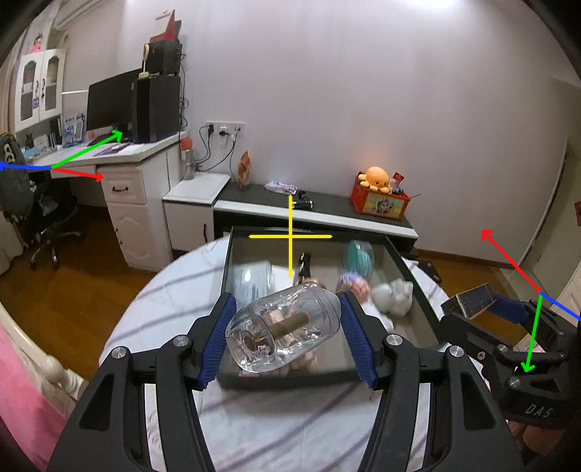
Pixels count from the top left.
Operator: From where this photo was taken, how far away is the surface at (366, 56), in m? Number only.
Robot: 0.905
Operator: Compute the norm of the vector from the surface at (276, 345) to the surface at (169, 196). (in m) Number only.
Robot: 1.201
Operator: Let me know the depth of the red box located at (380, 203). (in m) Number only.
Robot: 1.226
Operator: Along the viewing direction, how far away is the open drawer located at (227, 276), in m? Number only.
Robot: 0.271
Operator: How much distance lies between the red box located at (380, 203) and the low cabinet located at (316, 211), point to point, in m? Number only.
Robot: 0.394
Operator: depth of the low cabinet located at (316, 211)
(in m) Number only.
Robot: 1.202
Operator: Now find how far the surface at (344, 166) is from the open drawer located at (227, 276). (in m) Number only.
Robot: 1.254
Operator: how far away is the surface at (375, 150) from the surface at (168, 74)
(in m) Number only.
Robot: 1.309
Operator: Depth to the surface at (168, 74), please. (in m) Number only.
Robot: 0.832
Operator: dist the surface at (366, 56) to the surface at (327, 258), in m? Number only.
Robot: 1.265
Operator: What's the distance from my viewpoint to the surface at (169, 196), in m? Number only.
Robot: 1.085
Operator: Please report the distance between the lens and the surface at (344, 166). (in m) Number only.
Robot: 1.328
